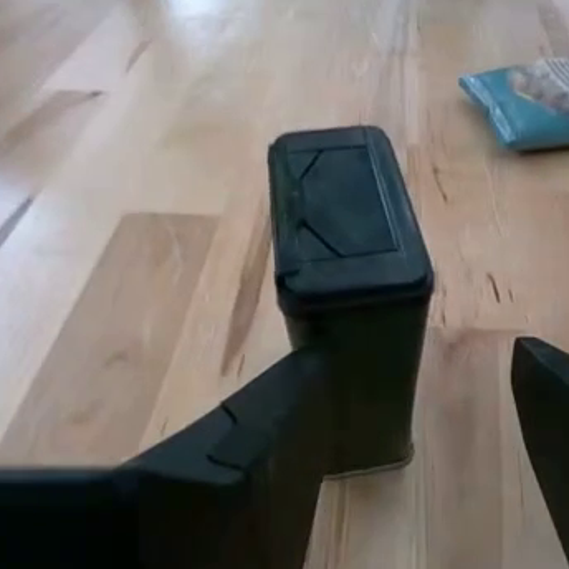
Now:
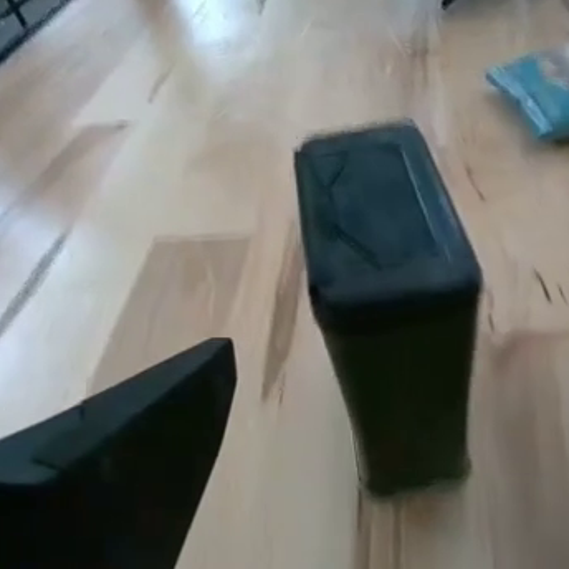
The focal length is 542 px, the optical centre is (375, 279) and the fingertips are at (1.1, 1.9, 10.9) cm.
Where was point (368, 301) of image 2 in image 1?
[328, 292]
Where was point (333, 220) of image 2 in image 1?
[301, 213]
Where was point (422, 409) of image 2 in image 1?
[372, 393]
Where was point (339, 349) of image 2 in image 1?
[300, 336]
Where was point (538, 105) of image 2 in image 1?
[505, 114]
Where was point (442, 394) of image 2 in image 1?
[391, 380]
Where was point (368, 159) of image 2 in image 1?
[337, 157]
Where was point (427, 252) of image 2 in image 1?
[386, 251]
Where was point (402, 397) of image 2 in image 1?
[355, 381]
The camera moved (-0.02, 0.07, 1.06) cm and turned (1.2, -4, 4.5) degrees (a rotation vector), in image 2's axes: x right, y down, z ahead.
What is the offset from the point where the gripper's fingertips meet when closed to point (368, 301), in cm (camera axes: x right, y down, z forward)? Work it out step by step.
Match in image 1: (328, 292)
Lens distortion: small
Without the rotation = (328, 292) rotated by (-1.2, 4, -4.5) degrees = (368, 305)
Parallax in y = 305 - 301 = 4 px, too small to triangulate
Estimated depth ≈ 9.2 cm
Right of the camera = (x - centre x) * depth / focal length = (368 - 375) * 9.2 / 542 = -0.1 cm
Down from the camera = (y - centre y) * depth / focal length = (301 - 279) * 9.2 / 542 = 0.4 cm
Offset = (right, down, depth) - fingertips = (-0.1, 0.4, 9.2) - (1.1, 1.9, 10.9) = (-1.2, -1.5, -1.7) cm
Between the fingers? no
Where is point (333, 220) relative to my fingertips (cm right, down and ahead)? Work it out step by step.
Match in image 1: (301, 213)
Lens distortion: small
Without the rotation = (301, 213) rotated by (-1.2, 4, -4.5) degrees = (335, 229)
Parallax in y = 229 - 220 = 9 px, too small to triangulate
Estimated depth ≈ 10.5 cm
Right of the camera = (x - centre x) * depth / focal length = (333 - 375) * 10.5 / 542 = -0.8 cm
Down from the camera = (y - centre y) * depth / focal length = (220 - 279) * 10.5 / 542 = -1.1 cm
Offset = (right, down, depth) - fingertips = (-0.8, -1.1, 10.5) - (1.1, 1.9, 10.9) = (-1.9, -3.0, -0.4) cm
Between the fingers? no
